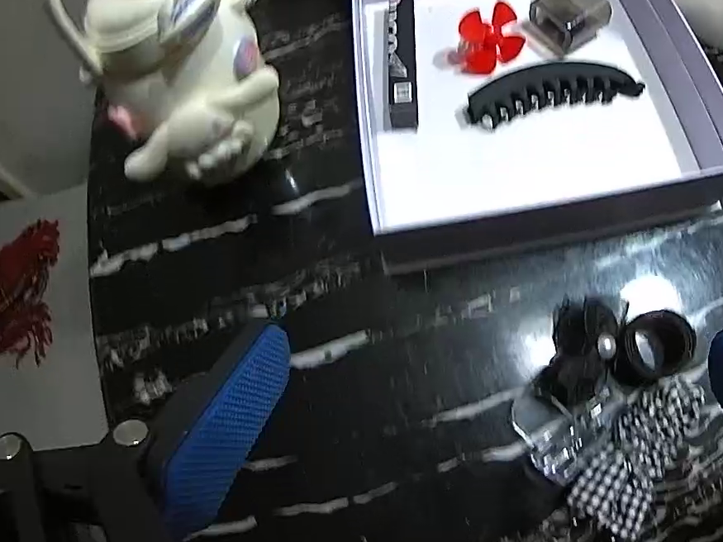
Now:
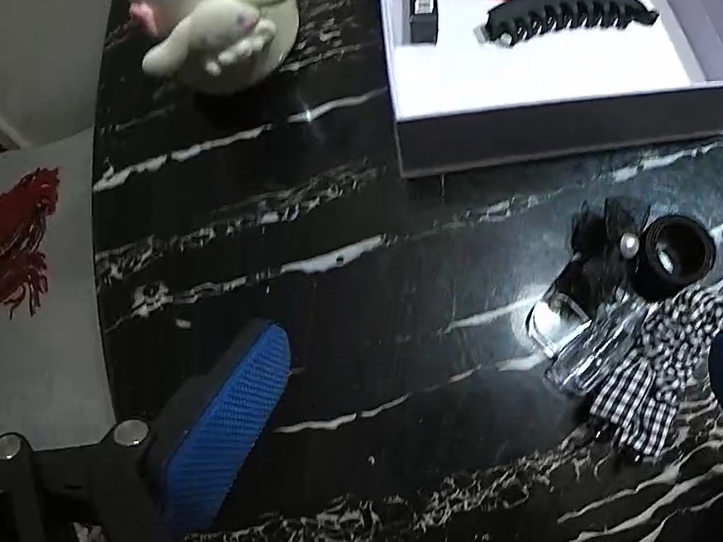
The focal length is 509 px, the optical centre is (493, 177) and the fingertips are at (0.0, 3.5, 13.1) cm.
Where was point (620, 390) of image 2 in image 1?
[598, 481]
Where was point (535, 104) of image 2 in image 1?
[513, 211]
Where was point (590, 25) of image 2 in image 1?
[574, 101]
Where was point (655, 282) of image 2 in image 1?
[634, 377]
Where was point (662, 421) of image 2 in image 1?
[638, 507]
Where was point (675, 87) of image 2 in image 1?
[656, 181]
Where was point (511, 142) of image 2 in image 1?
[492, 237]
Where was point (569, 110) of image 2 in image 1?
[549, 211]
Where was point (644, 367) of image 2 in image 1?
[620, 459]
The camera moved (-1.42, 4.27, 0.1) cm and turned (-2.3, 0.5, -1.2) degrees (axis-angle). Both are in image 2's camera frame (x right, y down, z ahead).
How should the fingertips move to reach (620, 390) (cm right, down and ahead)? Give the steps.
Match in image 1: (598, 481)
Lens distortion: too large to triangulate
Depth: about 22.1 cm
Right of the camera: about 6.0 cm
Down from the camera: about 10.1 cm
From the fingertips = (right, down, depth) - fingertips = (6.0, 10.1, 22.1) - (0.0, 3.5, 13.1) = (6.0, 6.6, 9.0) cm
Is that point where the fingertips would close? no
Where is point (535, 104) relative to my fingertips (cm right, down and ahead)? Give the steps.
Match in image 1: (513, 211)
Lens distortion: small
Corrected for the turn = (513, 211) rotated by (2.3, -0.5, 1.2) degrees = (508, 191)
Shift in y = 191 - 104 = 87 px
Pixels from centre = 191 - 177 = 14 px
Depth = (focal length * move down - pixels from centre * move ahead) / shift = (509 * 4.27 - 14 * 0.1) / 87 = (2173.43 - 1.4) / 87 = 2172.03 / 87 = 25.0 cm
Right of the camera = (x - centre x) * depth / focal length = (535 - 493) * 25.0 / 509 = 2.1 cm
Down from the camera = (y - centre y) * depth / focal length = (104 - 177) * 25.0 / 509 = -3.6 cm
From the fingertips = (right, down, depth) - fingertips = (2.1, -3.6, 25.0) - (0.0, 3.5, 13.1) = (2.1, -7.1, 11.9) cm
Is that point where the fingertips would close? no
